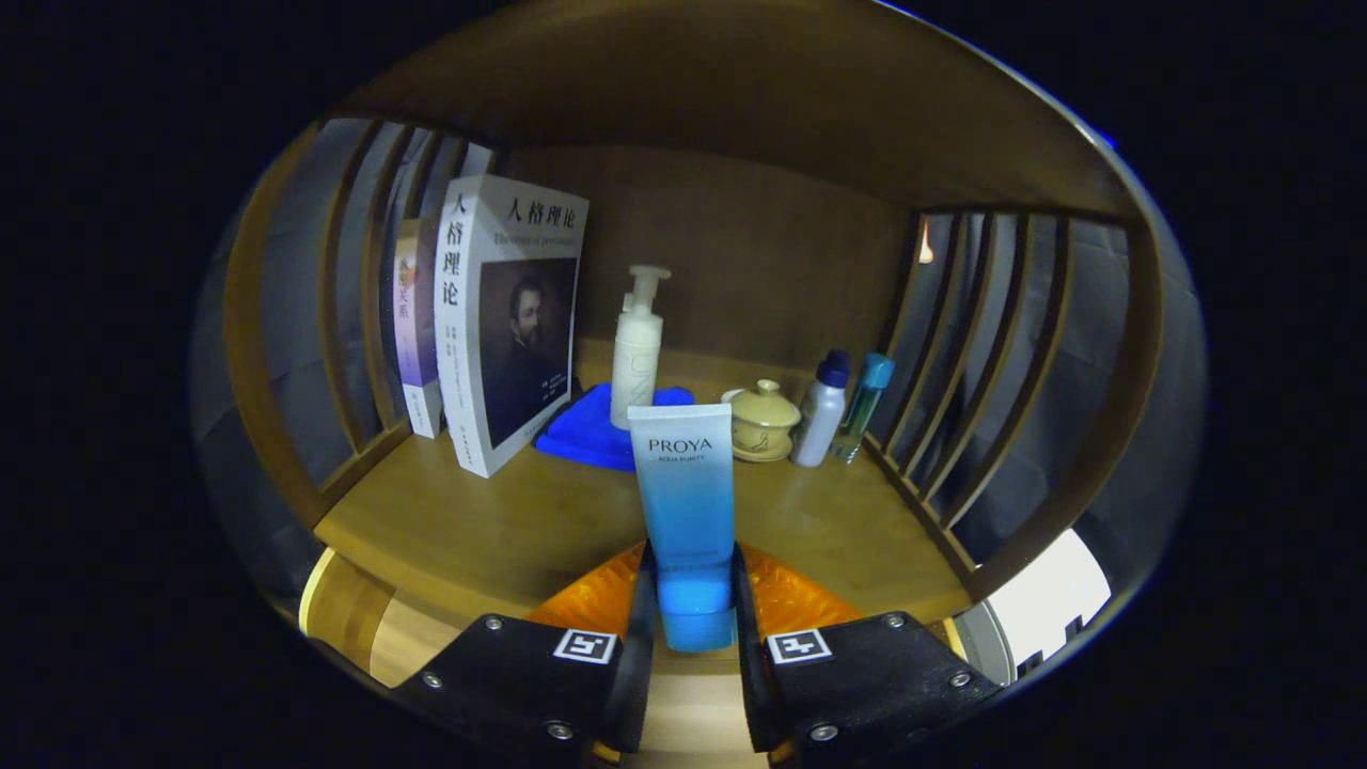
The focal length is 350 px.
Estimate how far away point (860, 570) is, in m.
0.215
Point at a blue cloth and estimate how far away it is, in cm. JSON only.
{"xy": [586, 437], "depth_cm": 30.8}
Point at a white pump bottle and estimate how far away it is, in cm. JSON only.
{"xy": [637, 359], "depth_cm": 31.1}
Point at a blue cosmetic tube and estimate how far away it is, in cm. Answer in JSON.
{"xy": [685, 501], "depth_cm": 11.7}
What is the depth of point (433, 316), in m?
0.234
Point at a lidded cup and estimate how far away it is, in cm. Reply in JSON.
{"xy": [763, 418], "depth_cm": 31.6}
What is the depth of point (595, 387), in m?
0.410
